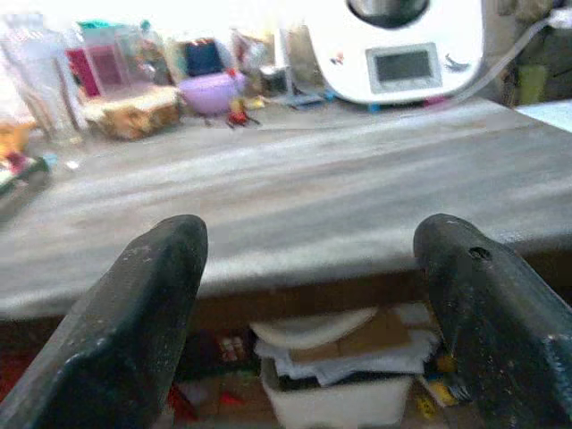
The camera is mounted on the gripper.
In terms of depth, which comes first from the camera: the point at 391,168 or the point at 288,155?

the point at 391,168

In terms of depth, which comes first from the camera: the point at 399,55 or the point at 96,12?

the point at 399,55

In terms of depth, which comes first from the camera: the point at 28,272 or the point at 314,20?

the point at 28,272

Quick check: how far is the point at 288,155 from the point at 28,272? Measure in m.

roughly 0.306m

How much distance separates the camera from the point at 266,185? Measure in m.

roughly 0.407m

